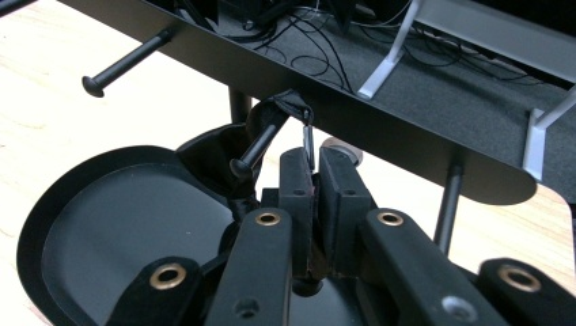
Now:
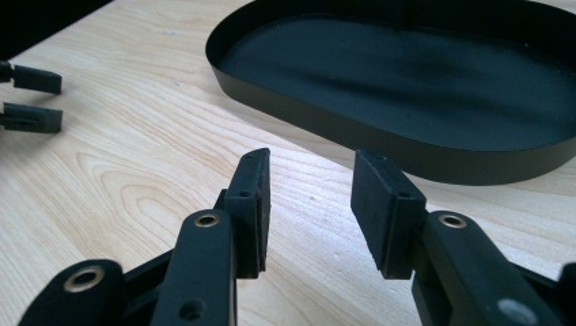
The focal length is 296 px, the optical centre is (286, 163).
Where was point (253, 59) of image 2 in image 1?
[92, 229]
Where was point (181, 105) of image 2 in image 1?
out of view
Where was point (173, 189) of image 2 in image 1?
out of view
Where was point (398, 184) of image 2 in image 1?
on the gripper
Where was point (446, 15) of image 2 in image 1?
hidden
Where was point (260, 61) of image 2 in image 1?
[98, 236]
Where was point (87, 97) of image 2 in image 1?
out of view
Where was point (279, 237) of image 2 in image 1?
out of view
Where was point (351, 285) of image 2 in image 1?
out of view
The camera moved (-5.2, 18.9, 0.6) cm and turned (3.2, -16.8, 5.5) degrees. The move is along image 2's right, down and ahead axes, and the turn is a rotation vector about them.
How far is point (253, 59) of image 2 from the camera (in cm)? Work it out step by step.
Match in image 1: (92, 229)
Lens distortion: small
With the camera's turn undone = (92, 229) rotated by (-3.2, 16.8, -5.5) degrees = (204, 250)
Parallax in y = 250 - 59 = 191 px
Pixels from centre = 250 - 163 = 87 px
Depth = (focal length * move down - pixels from centre * move ahead) / parallax = (296 * 18.9 - 87 * 0.6) / 191 = (5594.4 - 52.2) / 191 = 5542.2 / 191 = 29.0 cm
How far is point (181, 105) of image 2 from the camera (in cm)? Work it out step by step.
Match in image 1: out of view, so can't triangulate
Depth ~ 26.7 cm
